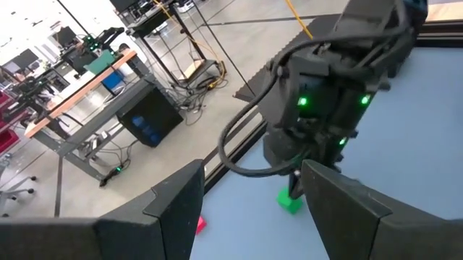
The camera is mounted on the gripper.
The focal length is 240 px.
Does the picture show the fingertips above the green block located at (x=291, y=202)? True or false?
True.
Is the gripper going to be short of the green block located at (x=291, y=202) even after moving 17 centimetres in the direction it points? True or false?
True.
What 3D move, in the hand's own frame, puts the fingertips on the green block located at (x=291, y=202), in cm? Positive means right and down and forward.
8.7, 19.2, 23.5
